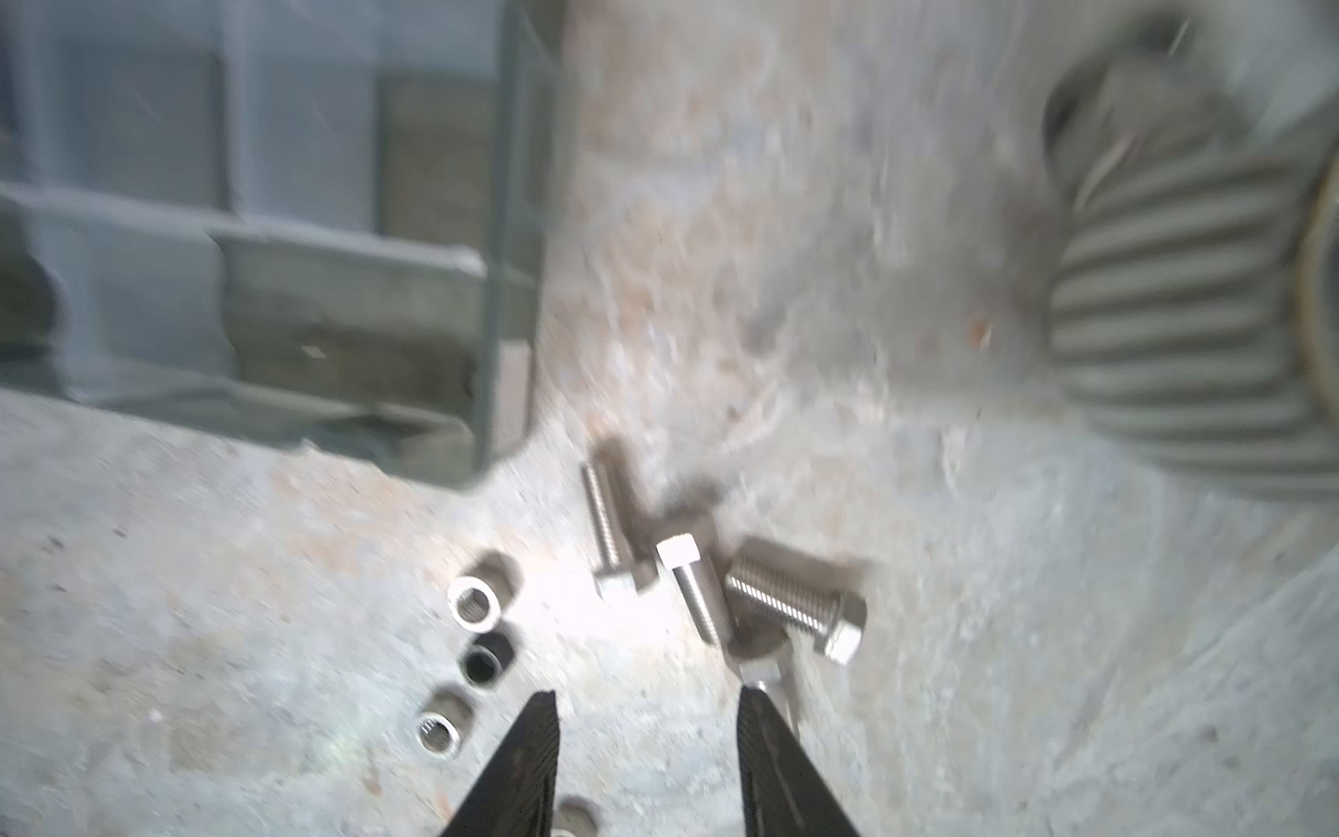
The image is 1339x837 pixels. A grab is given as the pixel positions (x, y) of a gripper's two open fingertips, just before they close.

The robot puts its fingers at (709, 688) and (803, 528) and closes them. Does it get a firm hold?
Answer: Yes

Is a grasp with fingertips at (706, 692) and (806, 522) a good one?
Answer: Yes

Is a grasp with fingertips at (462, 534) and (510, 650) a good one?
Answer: No

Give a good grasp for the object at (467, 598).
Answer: [[441, 591], [528, 605]]

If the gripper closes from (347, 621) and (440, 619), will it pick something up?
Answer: No

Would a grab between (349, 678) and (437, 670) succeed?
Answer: No

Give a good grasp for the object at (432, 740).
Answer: [[411, 687], [486, 752]]

